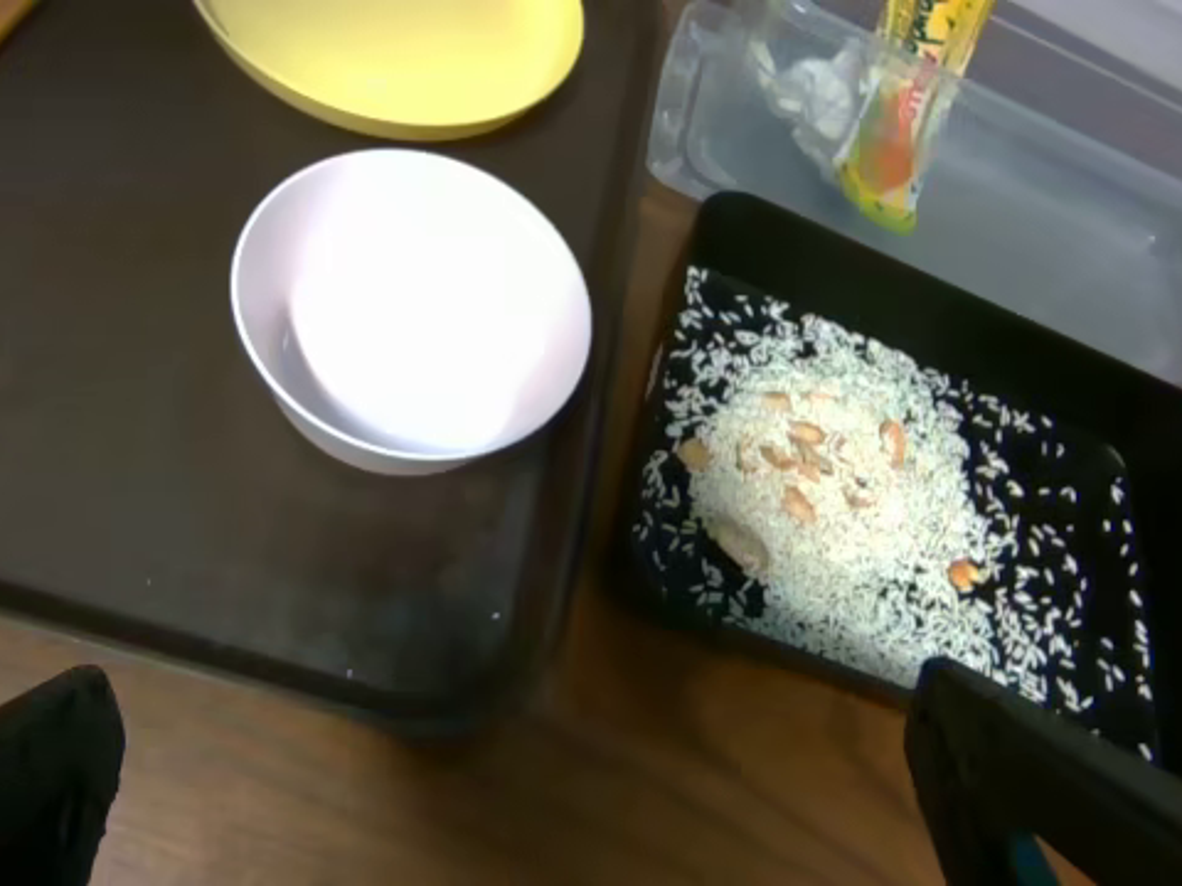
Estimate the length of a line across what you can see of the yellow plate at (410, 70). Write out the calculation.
Real size: about 14.5 cm
Edges: (247, 70), (570, 70)
Apparent size = 570 - 247 = 323 px
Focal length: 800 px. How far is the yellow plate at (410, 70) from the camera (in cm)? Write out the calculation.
Depth = focal length * real size / apparent size = 800 * 14.5 / 323 = 35.9 cm
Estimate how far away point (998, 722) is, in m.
0.08
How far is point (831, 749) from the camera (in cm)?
29.3
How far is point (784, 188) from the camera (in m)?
0.39
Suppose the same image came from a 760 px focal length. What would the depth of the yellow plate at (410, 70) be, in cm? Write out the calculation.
Depth = focal length * real size / apparent size = 760 * 14.5 / 323 = 34.1 cm
